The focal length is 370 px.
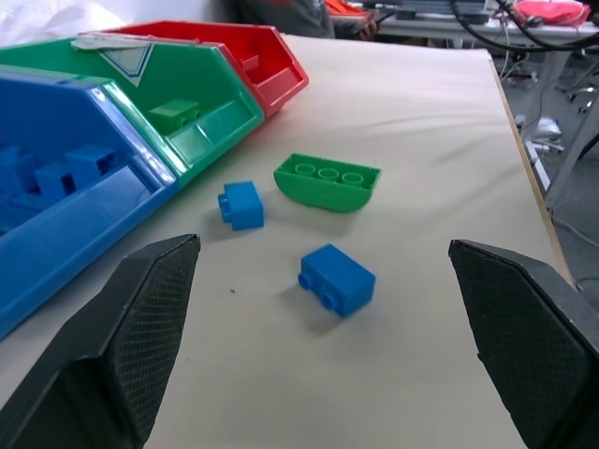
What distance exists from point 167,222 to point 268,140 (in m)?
0.14

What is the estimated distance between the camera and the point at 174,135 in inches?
8.84

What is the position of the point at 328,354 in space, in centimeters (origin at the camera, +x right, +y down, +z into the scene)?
(1.2, 5.3, 15.1)

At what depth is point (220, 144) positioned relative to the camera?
24.7 centimetres

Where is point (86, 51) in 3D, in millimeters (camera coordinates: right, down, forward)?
(-182, -150, 311)

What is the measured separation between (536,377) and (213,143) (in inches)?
8.72

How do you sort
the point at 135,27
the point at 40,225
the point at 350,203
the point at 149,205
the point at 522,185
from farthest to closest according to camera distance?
the point at 135,27
the point at 522,185
the point at 350,203
the point at 149,205
the point at 40,225

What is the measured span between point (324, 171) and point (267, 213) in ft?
0.15

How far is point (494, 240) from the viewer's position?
0.21 m

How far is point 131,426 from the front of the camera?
0.06 m

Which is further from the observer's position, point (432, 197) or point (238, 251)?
point (432, 197)

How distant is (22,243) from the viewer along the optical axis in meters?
0.14

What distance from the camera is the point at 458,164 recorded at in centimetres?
29.3

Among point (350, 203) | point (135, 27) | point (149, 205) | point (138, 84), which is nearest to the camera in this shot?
point (149, 205)

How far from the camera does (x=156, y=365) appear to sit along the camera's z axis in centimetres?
7.2

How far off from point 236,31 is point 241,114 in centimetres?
16.6

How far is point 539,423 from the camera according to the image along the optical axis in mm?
66

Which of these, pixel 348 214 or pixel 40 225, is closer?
pixel 40 225

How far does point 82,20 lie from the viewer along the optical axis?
0.58 m

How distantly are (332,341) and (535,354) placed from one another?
0.10 metres

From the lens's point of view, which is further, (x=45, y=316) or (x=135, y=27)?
(x=135, y=27)

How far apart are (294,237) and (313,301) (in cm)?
5.1

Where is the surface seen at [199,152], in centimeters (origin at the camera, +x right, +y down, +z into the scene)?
(-6.3, -4.7, 23.2)
